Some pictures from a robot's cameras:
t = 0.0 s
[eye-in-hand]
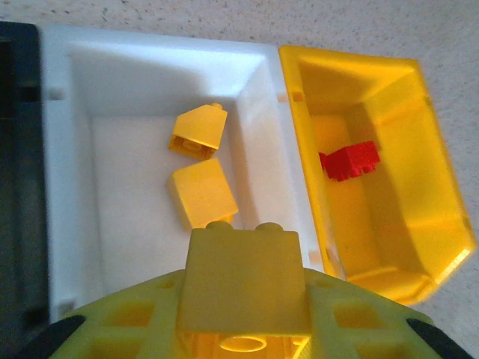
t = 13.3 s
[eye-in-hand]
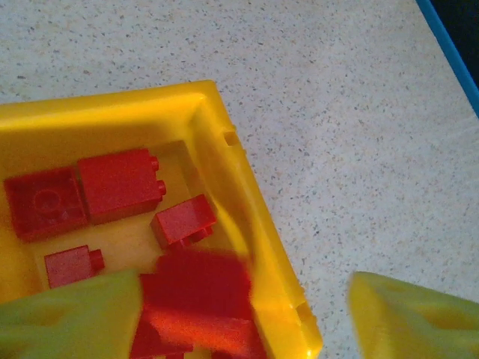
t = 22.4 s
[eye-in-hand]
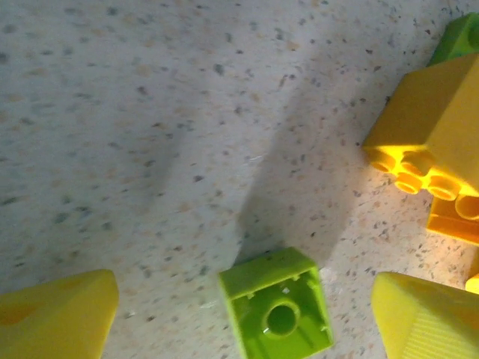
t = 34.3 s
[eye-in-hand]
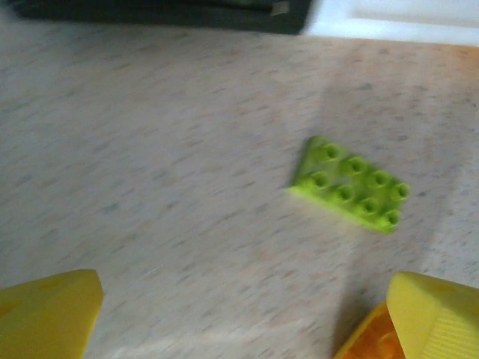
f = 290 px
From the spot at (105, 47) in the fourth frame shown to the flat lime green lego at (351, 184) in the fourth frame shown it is 5.5 in.
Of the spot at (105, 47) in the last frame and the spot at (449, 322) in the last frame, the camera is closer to the spot at (449, 322) in the last frame.
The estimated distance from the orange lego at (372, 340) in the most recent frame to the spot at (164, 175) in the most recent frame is 5.4 in.
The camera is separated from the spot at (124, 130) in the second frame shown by 5.8 in.
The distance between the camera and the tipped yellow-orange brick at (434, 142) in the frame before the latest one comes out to 3.6 in.
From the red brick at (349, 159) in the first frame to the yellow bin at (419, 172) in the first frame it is 2.0 in.
